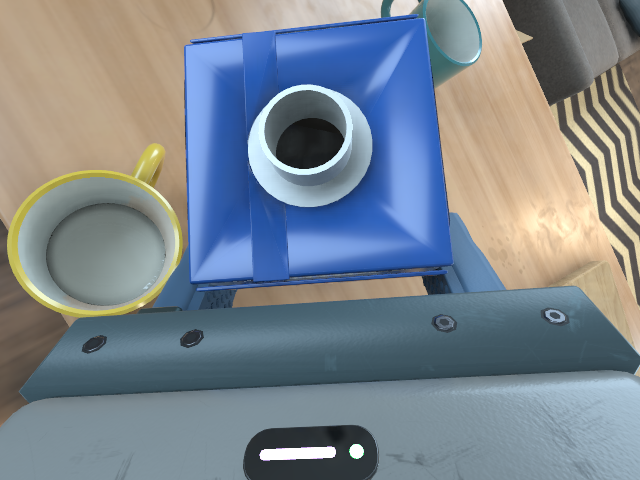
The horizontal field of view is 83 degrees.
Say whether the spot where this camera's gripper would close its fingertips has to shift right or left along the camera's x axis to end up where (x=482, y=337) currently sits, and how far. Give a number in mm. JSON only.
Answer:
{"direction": "right", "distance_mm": 27}

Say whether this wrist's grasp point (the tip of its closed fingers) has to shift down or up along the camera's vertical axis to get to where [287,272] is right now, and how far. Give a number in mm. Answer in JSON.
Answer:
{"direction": "down", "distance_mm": 22}

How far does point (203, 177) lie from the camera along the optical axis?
0.094 metres

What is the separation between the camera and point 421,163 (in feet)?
0.297

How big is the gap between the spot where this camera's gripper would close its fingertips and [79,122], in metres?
0.230

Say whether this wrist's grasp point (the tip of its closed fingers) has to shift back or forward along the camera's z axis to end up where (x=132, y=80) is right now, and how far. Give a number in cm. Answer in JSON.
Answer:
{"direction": "forward", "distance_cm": 13.3}

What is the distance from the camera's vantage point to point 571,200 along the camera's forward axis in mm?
569

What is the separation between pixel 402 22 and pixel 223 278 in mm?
82

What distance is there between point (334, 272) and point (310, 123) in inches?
3.53

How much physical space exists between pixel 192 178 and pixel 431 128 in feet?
0.207

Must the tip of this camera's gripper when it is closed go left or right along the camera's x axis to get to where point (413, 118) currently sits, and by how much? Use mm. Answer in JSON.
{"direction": "right", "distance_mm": 21}

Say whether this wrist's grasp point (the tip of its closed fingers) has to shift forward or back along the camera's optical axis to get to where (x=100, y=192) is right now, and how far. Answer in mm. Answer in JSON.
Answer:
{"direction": "forward", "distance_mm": 58}

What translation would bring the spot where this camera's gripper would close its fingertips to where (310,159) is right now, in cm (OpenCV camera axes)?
(-0.6, -2.0, -1.2)

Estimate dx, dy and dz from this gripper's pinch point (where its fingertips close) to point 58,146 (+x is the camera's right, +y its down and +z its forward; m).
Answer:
(-0.196, -0.055, 0.103)

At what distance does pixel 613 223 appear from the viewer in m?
2.389

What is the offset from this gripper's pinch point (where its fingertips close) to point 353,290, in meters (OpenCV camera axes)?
(0.031, 0.065, 0.201)

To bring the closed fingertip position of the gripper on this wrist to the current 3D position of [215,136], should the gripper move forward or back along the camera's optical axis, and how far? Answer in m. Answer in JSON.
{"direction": "back", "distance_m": 0.068}

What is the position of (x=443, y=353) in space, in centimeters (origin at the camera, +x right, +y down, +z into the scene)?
(2.2, 2.0, 6.4)

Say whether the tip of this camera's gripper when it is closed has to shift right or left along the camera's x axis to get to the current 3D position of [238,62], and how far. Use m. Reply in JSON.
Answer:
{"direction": "left", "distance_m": 0.024}

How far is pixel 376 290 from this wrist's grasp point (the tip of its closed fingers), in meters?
0.231
